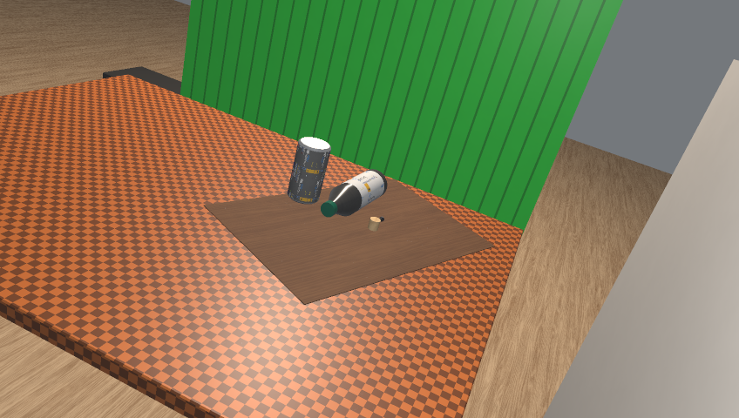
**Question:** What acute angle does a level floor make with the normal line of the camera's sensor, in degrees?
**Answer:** ~25°.

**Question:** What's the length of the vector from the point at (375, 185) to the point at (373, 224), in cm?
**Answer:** ~11 cm.

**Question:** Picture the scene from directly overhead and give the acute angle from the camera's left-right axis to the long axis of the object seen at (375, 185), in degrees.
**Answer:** ~63°.

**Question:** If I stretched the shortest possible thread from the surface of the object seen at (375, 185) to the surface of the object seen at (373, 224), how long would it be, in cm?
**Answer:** ~3 cm.

